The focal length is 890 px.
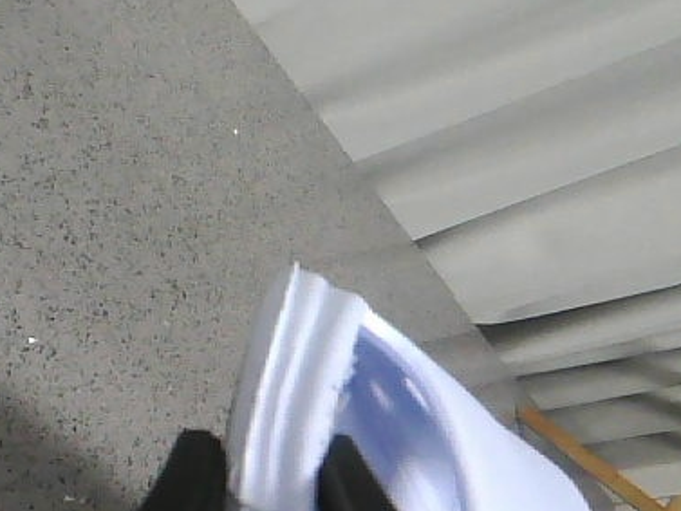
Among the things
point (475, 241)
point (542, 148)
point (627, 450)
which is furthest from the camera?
point (627, 450)

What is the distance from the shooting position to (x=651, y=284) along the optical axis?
3.011ft

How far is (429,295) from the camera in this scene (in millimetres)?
833

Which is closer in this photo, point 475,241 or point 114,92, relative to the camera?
point 114,92

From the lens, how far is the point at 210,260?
48.1 cm

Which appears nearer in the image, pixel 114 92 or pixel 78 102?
pixel 78 102

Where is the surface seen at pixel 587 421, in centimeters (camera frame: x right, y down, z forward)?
(31.6, 21.3, 118.3)

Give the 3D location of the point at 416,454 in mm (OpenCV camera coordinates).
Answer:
(13, 35, 157)

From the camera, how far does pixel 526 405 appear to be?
1.06 meters

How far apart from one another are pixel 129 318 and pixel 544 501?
0.864 feet

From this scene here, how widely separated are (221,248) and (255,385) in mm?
395

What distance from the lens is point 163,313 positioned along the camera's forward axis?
0.43 metres

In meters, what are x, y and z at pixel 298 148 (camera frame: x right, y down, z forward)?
(-0.030, -0.077, 0.638)

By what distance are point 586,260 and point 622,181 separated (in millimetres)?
96

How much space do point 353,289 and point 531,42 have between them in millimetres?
217

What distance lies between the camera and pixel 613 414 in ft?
3.84

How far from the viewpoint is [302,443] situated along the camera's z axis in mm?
102

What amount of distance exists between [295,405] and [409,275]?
2.273 ft

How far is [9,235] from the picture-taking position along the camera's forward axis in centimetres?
34.1

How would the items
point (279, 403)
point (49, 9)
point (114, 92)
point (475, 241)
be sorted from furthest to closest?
point (475, 241), point (114, 92), point (49, 9), point (279, 403)

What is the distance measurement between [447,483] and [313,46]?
53.6 centimetres

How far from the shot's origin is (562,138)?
731mm

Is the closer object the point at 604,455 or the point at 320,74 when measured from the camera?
the point at 320,74
